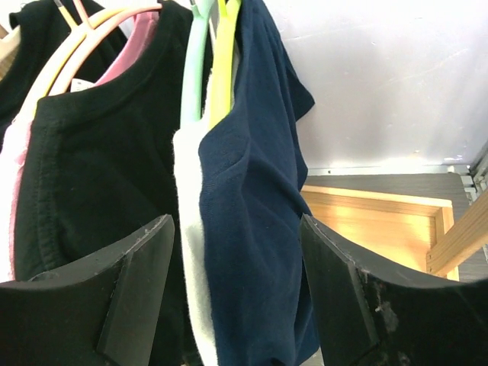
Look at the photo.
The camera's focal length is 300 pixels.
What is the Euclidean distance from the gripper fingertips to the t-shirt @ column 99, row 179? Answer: about 133 mm
